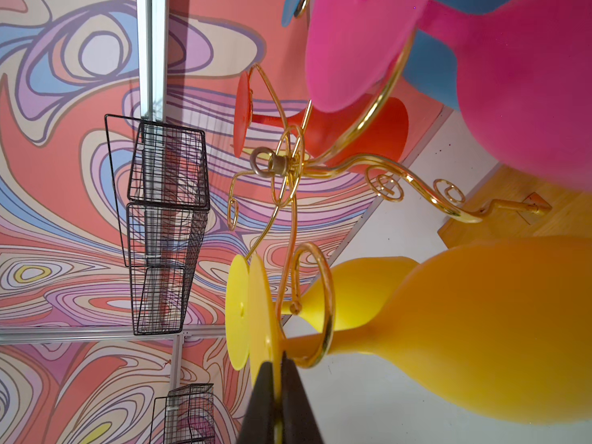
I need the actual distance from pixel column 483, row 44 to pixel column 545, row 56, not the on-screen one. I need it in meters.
About 0.021m, straight-line.
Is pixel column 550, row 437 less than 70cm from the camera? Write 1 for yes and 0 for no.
1
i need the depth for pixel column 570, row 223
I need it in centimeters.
Roughly 29.8cm.
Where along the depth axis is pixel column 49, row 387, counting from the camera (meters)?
Approximately 0.727m.
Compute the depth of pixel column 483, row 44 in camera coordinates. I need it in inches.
About 4.3in from the camera.
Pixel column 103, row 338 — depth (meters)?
Somewhere near 0.843m.
